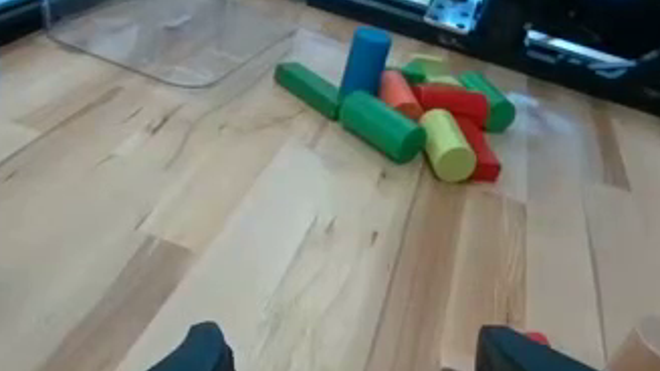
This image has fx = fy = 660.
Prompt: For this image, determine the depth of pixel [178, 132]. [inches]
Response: about 17.4 in

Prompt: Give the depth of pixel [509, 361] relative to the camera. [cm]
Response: about 9.2 cm

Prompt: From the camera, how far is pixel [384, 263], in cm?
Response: about 37.6 cm

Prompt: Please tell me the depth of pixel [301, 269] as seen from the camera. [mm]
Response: about 351 mm

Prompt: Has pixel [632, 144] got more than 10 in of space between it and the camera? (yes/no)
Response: yes

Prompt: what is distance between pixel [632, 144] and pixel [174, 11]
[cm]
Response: about 43.4 cm

